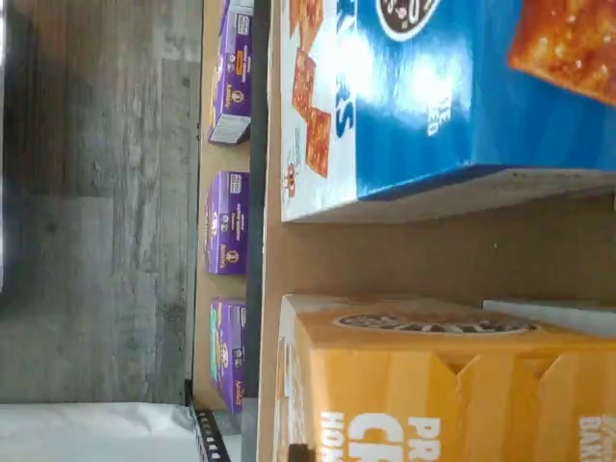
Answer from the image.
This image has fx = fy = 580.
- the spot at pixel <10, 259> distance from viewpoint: 94.9 centimeters.
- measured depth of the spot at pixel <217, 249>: 77.5 centimeters.
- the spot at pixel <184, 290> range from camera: 101.8 centimeters.
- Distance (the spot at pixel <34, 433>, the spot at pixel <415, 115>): 91.3 centimeters.
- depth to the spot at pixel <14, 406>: 92.3 centimeters.
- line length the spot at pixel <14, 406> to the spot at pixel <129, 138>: 47.3 centimeters.
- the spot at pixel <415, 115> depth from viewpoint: 15.8 centimeters.
